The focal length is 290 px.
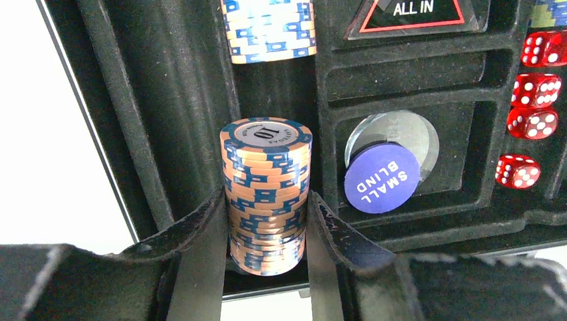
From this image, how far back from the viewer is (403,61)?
0.16m

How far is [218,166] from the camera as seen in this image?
175mm

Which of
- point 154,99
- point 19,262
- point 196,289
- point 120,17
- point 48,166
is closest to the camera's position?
point 19,262

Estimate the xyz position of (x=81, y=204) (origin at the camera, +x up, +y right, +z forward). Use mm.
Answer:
(-28, -133, 189)

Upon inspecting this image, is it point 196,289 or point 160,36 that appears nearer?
point 196,289

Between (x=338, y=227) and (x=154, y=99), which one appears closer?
(x=338, y=227)

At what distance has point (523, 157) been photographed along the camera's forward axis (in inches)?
7.29

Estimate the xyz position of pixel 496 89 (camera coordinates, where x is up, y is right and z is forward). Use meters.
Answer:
(0.040, 0.118, 0.157)

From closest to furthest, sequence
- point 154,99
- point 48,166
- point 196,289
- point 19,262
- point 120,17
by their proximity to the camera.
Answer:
point 19,262 < point 196,289 < point 120,17 < point 154,99 < point 48,166

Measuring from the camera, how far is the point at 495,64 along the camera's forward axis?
0.16m

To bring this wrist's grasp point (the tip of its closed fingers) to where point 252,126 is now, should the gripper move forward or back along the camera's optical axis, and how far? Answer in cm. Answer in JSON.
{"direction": "back", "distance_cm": 2.1}

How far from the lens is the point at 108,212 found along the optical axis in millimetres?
193

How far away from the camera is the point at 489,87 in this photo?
0.16 meters

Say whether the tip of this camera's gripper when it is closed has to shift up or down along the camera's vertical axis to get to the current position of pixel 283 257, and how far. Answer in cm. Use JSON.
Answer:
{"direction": "down", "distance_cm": 2.7}

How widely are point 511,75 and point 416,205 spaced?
91 mm

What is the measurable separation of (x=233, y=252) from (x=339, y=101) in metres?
0.10

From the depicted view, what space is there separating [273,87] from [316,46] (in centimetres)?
3.4

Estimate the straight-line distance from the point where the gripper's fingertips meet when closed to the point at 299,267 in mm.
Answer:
54

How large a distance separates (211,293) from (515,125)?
0.640 feet

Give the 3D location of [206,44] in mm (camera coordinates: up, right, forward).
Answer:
(60, -38, 145)

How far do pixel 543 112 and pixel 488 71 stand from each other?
3.9 centimetres

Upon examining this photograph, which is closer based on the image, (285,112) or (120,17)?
(120,17)

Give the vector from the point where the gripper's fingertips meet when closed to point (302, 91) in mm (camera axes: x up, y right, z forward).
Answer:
(56, 17, 10)

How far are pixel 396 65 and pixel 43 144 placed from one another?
0.692 ft

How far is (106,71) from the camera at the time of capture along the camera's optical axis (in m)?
0.12

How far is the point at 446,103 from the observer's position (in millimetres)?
174

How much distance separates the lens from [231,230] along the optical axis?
0.439ft
